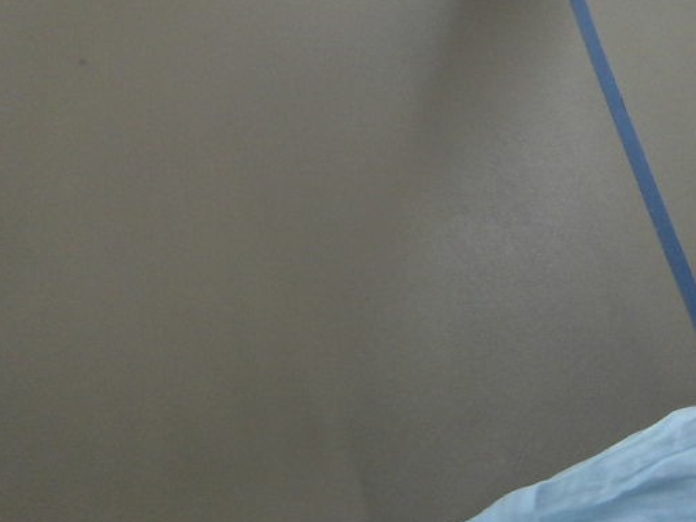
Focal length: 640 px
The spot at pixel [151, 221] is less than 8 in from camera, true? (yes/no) no
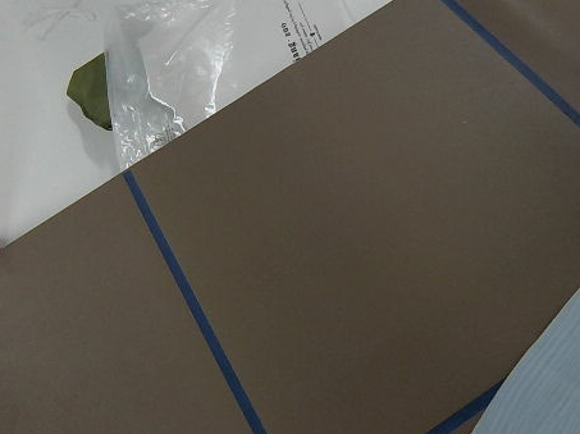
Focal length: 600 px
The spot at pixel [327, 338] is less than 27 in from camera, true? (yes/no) yes
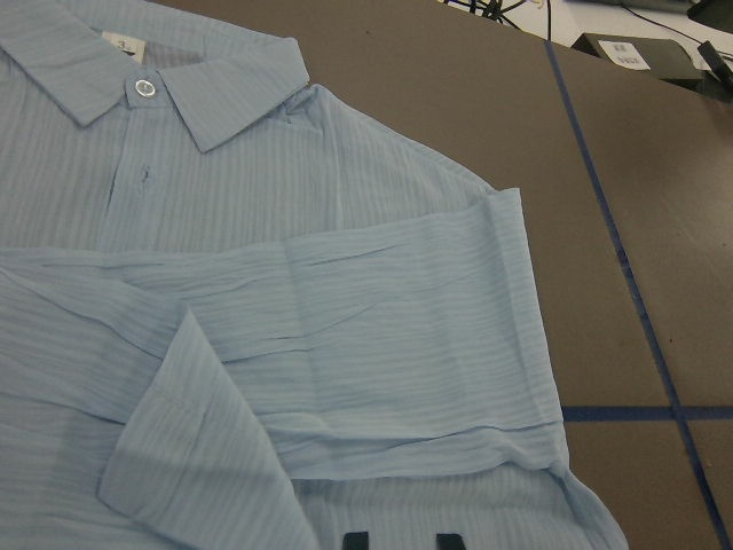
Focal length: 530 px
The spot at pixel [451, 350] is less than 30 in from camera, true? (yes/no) yes
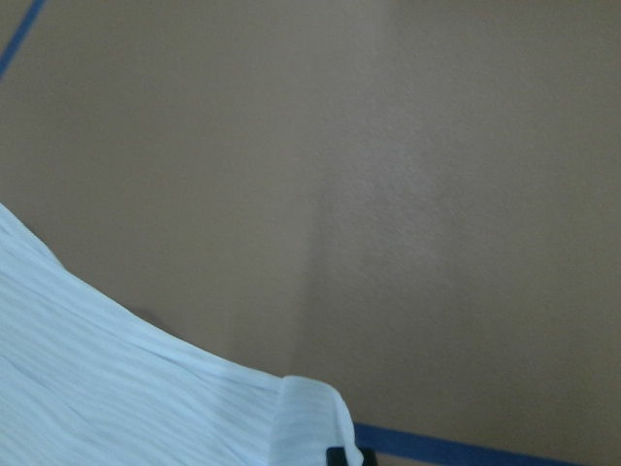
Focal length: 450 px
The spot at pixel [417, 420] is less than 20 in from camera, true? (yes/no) yes
